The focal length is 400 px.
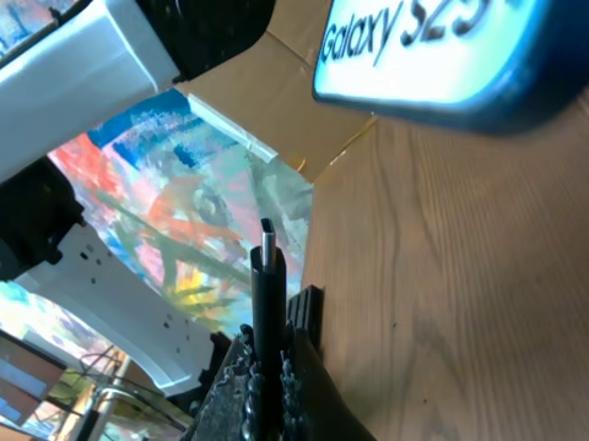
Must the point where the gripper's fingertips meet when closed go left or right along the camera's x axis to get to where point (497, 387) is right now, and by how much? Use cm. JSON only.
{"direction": "right", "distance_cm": 16.8}

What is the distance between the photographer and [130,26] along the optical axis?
18.6cm

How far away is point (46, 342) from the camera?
1606 millimetres

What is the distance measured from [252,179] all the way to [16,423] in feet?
7.152

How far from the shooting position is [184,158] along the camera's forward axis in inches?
38.28

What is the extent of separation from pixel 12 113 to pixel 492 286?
40.4cm

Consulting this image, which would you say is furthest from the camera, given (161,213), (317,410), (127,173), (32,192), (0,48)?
(161,213)

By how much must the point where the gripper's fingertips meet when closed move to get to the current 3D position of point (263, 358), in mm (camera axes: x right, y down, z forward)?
(2, -6, -13)

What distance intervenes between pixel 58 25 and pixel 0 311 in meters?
1.769

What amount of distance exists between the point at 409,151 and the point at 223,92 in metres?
0.414

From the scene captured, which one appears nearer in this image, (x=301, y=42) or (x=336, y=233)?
(x=336, y=233)

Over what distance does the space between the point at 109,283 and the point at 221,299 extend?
3.319ft

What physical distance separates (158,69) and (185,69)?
0.014m

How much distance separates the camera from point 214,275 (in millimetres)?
1255

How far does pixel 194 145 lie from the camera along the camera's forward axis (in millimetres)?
944

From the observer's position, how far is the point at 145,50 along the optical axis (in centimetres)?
19.3

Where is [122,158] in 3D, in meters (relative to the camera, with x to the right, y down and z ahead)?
(-0.451, -0.162, 1.000)

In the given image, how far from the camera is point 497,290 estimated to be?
377 millimetres

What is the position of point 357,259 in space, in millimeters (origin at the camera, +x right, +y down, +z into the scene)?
(91, 57, 594)

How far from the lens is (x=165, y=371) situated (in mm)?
381

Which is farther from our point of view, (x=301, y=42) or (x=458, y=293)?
(x=301, y=42)

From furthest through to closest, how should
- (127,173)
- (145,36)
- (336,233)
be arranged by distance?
(127,173), (336,233), (145,36)

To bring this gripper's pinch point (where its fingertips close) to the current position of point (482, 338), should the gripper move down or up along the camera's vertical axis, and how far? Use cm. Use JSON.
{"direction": "down", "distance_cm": 6.9}

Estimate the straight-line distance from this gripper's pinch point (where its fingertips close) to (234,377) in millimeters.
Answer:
22

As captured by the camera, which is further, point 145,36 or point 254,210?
point 254,210

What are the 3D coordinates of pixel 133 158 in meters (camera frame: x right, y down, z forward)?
(-0.419, -0.161, 0.995)

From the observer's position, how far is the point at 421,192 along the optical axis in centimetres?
55.7
